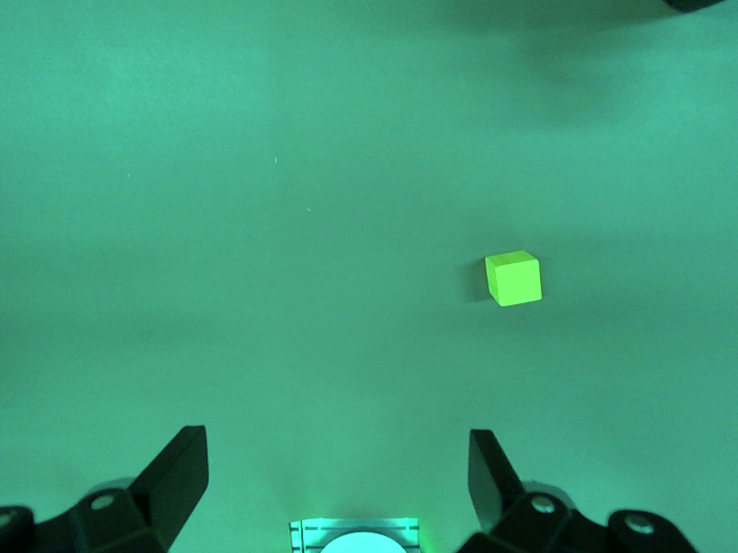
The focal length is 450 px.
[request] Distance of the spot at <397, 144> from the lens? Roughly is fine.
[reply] 20 inches
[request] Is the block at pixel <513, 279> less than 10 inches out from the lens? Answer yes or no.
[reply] no
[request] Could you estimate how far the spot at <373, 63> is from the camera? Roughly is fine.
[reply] 19 inches
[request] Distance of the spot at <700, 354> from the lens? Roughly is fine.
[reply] 23 inches
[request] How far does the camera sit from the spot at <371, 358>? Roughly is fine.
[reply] 23 inches
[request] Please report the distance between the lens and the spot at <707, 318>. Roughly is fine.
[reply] 22 inches
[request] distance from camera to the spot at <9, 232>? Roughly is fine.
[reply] 21 inches
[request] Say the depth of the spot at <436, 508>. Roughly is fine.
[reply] 26 inches
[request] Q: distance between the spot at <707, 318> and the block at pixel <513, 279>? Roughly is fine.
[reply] 11 inches
